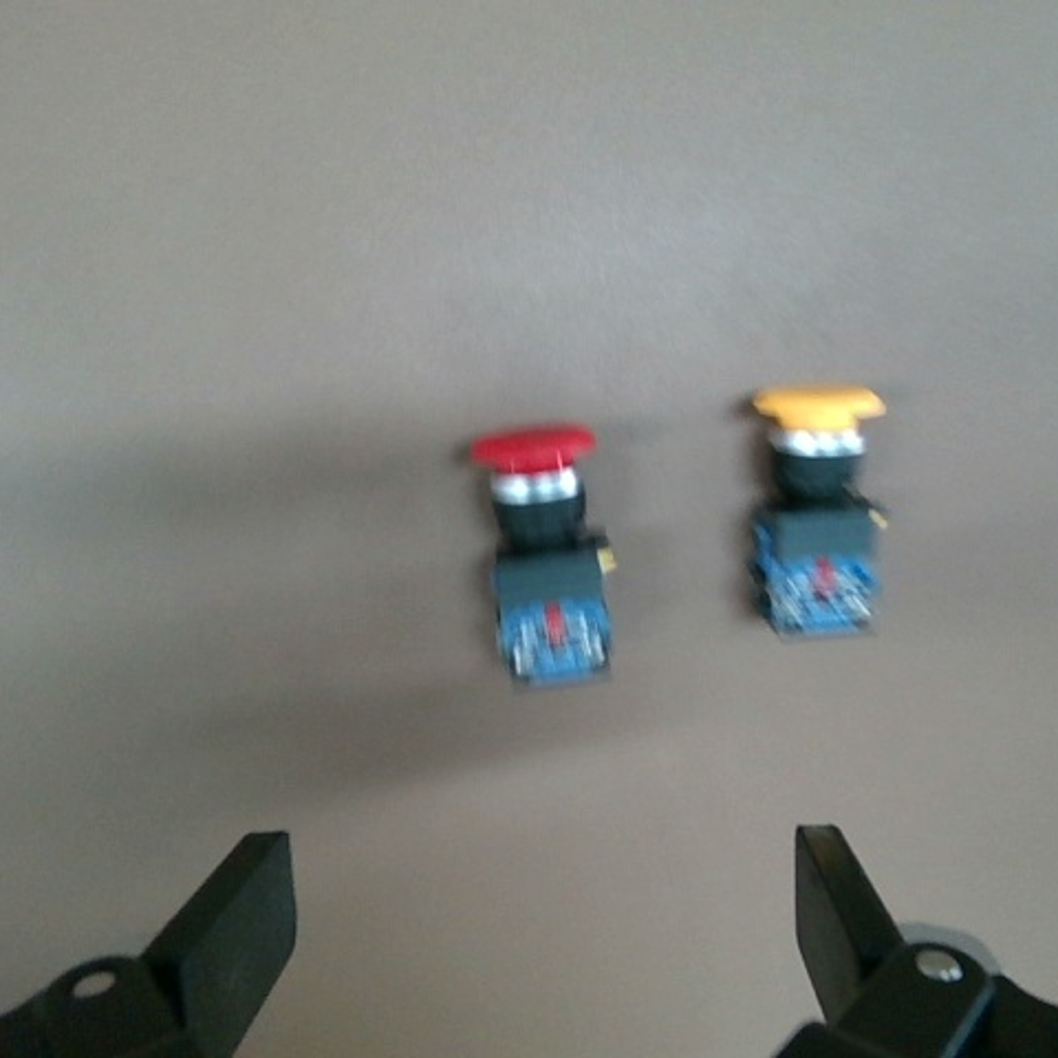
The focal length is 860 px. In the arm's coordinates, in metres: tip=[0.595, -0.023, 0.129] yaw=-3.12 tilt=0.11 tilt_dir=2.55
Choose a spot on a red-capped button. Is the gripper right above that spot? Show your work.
Red-capped button: at (543, 578)
Where the gripper would land: (532, 664)
Offset right in the image: about 0.004 m
Offset up in the image: about 0.028 m
Image right, in the arm's axes = (cos(yaw), sin(yaw)) = (cos(-3.12), sin(-3.12)) = (-1.000, -0.022)
Image up, in the arm's axes = (-sin(yaw), cos(yaw)) = (0.022, -1.000)
Move = offset right * image right + offset up * image up = 0.004 * (-1.000, -0.022) + 0.028 * (0.022, -1.000) = (-0.003, -0.028) m
Goal = tip + move = (0.595, -0.023) + (-0.003, -0.028) = (0.592, -0.051) m
Length of the move = sqrt((-0.003)^2 + (-0.028)^2) = 0.028 m
Lined up (within 0.02 m)? 0.028 >= 0.02, so no
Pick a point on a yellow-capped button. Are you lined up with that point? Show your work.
Yellow-capped button: at (818, 536)
Where the gripper would land: (532, 664)
Offset right in the image: about 0.090 m
Offset up in the image: about 0.038 m
Image right, in the arm's axes = (cos(yaw), sin(yaw)) = (cos(-3.12), sin(-3.12)) = (-1.000, -0.022)
Image up, in the arm's axes = (-sin(yaw), cos(yaw)) = (0.022, -1.000)
Move = offset right * image right + offset up * image up = 0.090 * (-1.000, -0.022) + 0.038 * (0.022, -1.000) = (-0.089, -0.040) m
Goal = tip + move = (0.595, -0.023) + (-0.089, -0.040) = (0.506, -0.063) m
Length of the move = sqrt((-0.089)^2 + (-0.040)^2) = 0.098 m
Lined up (within 0.02 m)? 0.098 >= 0.02, so no
